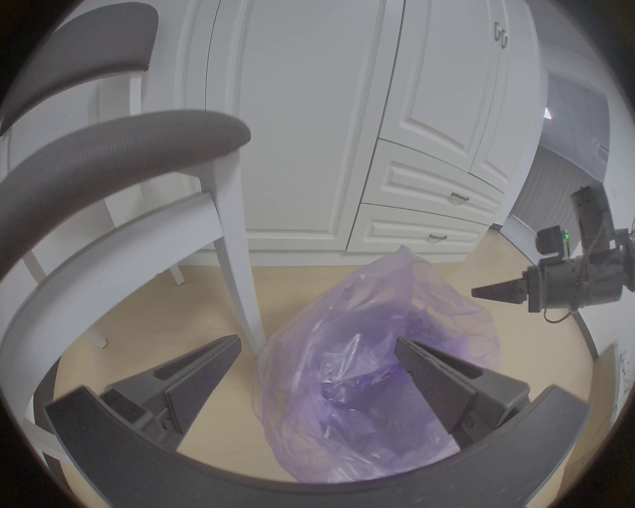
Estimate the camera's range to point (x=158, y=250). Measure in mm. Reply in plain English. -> It's roughly 85 millimetres from the lens.
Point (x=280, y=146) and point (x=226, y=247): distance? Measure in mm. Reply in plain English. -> I'd say 313 millimetres.
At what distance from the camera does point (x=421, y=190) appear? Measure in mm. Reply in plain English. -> Maybe 471 millimetres.
